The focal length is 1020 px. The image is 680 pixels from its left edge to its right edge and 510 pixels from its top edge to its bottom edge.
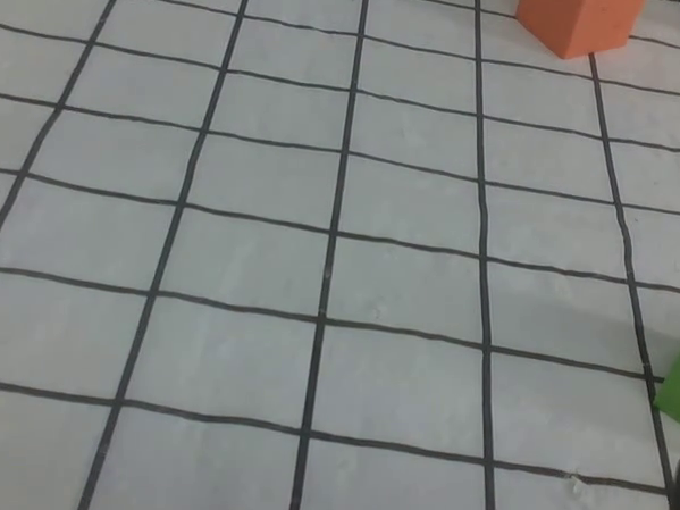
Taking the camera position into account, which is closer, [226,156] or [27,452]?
[27,452]

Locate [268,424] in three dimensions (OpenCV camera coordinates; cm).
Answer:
(-1.9, 4.4, 26.8)

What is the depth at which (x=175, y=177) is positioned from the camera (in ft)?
1.103

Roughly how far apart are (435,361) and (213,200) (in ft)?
0.300

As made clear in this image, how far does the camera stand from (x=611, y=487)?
0.885 feet

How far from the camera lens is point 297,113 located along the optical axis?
374 mm

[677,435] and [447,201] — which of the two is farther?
[447,201]

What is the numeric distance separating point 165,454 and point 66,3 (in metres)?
0.219

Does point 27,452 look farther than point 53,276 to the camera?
No

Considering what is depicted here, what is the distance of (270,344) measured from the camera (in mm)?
289

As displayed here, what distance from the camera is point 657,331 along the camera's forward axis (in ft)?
1.042

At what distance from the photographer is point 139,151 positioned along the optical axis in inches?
13.52

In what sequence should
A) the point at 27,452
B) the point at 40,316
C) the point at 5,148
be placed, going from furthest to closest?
the point at 5,148, the point at 40,316, the point at 27,452

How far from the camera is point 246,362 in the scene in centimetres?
28.2

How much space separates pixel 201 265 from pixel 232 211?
0.091 feet

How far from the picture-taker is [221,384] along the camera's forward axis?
0.902 ft

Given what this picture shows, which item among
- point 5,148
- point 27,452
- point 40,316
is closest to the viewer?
point 27,452

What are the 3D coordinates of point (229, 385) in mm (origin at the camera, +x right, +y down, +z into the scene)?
(-30, 35, 275)

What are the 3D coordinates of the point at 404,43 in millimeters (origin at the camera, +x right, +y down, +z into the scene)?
(27, -87, 421)

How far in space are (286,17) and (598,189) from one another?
14.7 cm

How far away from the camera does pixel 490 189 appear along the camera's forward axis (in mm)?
359

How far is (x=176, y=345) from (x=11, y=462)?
5.5 cm

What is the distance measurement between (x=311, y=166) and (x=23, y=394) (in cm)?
13.2
